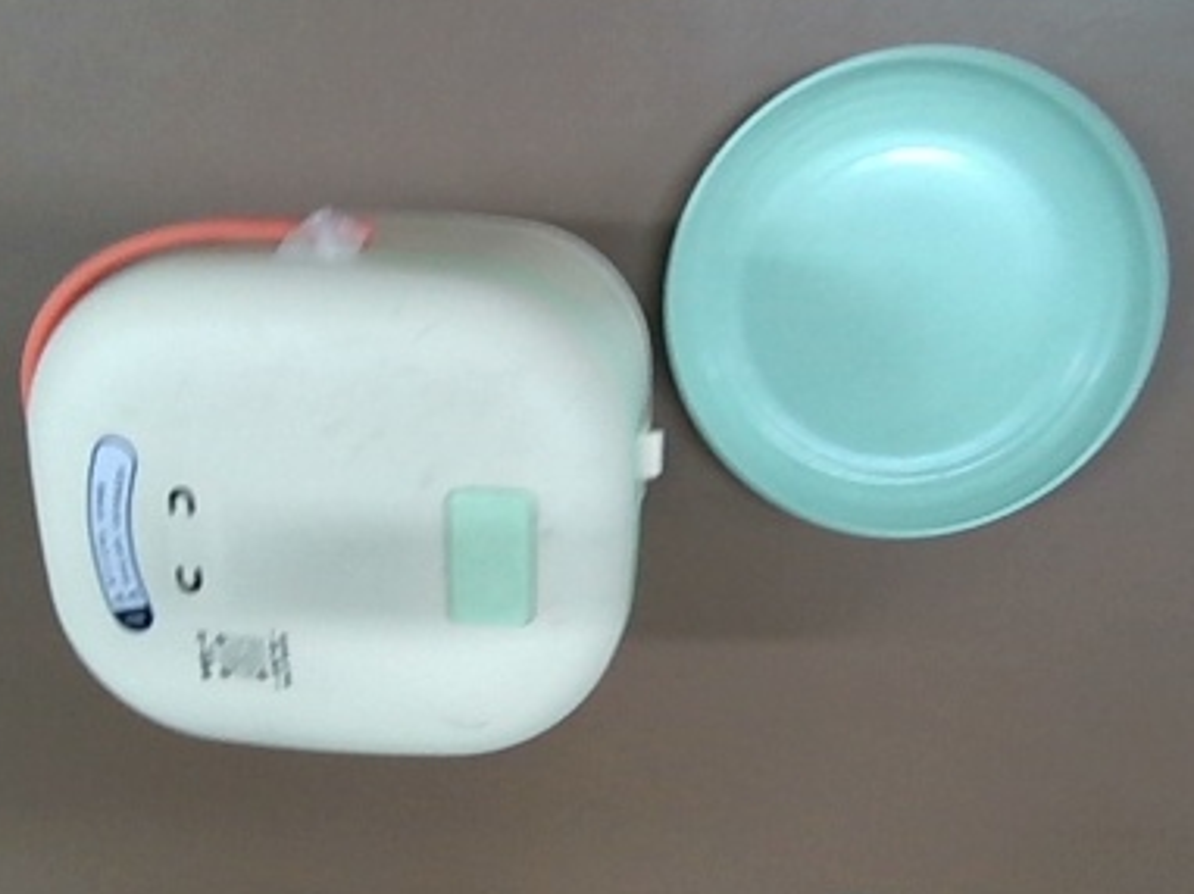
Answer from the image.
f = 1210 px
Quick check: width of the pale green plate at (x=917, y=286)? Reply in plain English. About 20.0 centimeters, judging by the image.
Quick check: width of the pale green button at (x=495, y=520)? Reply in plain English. About 2.6 centimeters, judging by the image.
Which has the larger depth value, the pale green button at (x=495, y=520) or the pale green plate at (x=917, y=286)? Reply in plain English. My answer is the pale green plate.
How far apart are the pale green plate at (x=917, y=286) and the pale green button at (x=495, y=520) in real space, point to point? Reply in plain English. Straight line: 23.3 centimeters.
